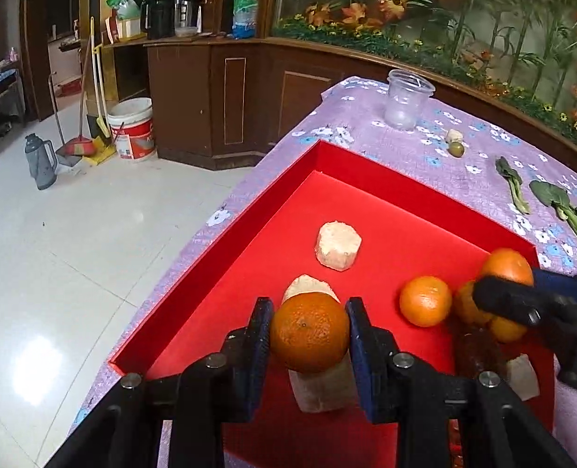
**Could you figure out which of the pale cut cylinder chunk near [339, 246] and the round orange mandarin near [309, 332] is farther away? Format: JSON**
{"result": "pale cut cylinder chunk"}

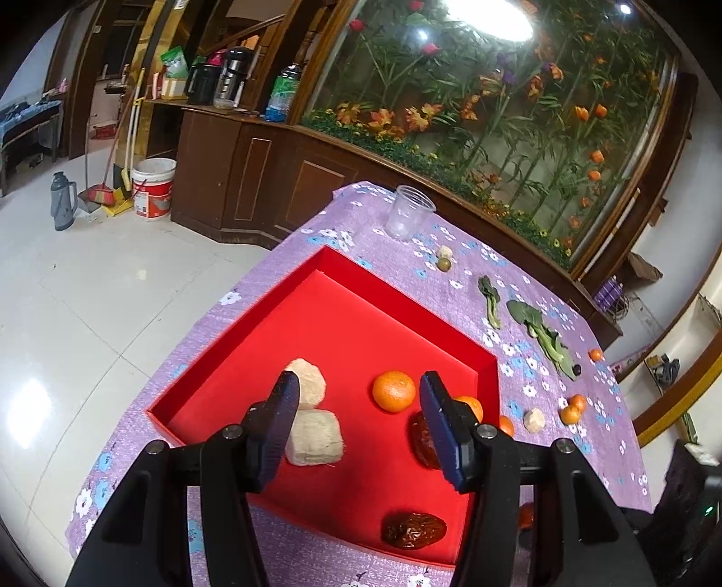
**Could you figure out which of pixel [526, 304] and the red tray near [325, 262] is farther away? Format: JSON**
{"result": "pixel [526, 304]"}

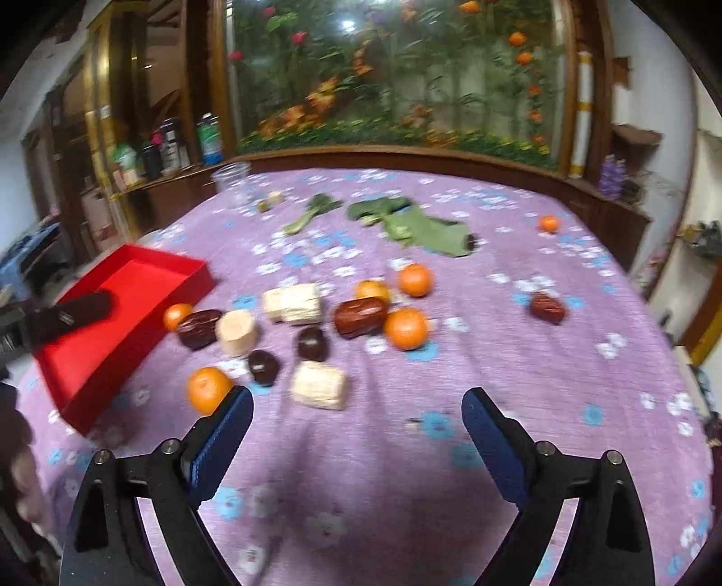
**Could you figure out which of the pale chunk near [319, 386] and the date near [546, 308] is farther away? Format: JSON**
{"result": "date"}

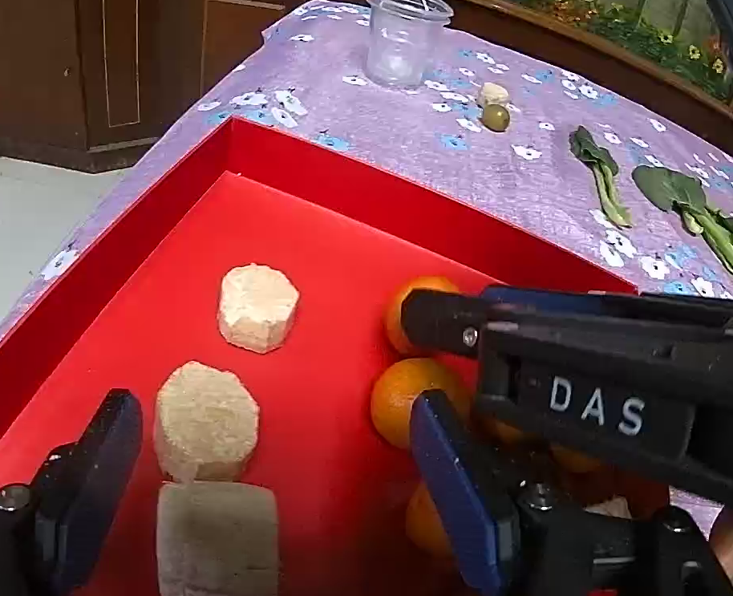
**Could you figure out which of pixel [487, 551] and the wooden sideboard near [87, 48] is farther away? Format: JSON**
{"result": "wooden sideboard near [87, 48]"}

